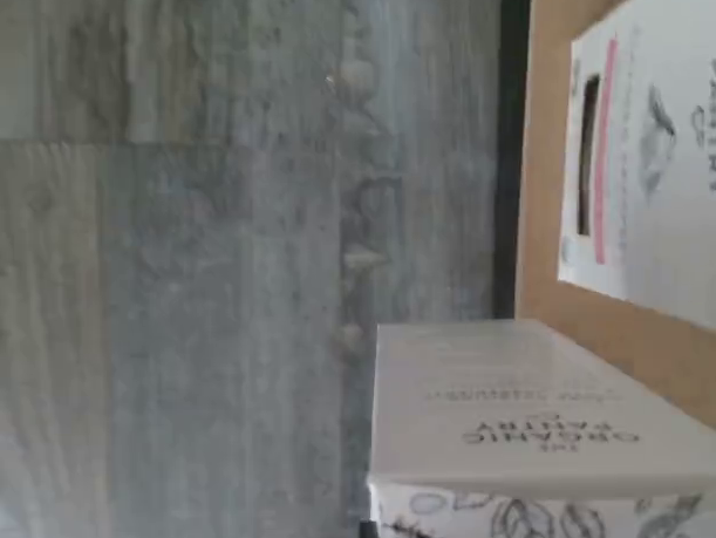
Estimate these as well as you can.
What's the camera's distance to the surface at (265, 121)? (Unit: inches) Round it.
17
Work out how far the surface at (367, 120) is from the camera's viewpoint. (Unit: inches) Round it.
17
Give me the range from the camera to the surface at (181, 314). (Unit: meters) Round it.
0.43
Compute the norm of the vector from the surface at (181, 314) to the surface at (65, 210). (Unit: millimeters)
91
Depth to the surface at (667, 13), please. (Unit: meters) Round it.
0.24
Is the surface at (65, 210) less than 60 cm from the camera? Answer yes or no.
yes
